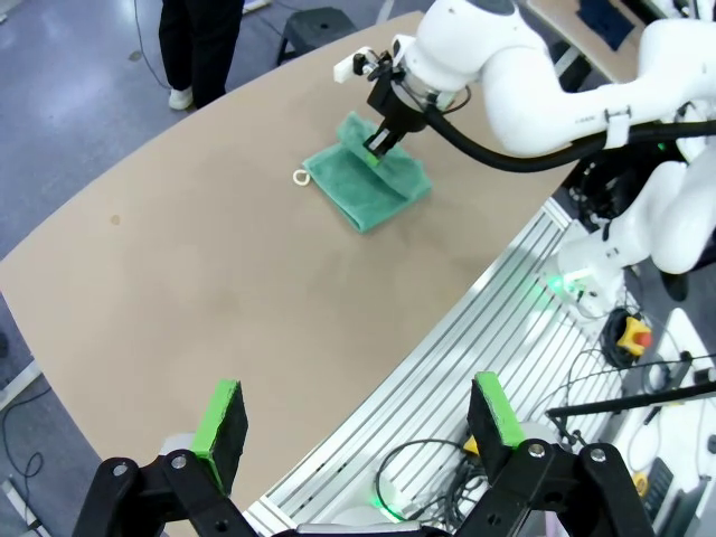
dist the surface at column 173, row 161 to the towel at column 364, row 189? ~13.8 in
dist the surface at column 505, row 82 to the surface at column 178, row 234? ~21.0 in
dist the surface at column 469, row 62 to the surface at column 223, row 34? ~44.7 in
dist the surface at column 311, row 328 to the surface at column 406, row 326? ~6.2 in
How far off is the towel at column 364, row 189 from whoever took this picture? ~28.1 in
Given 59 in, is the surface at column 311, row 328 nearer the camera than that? yes
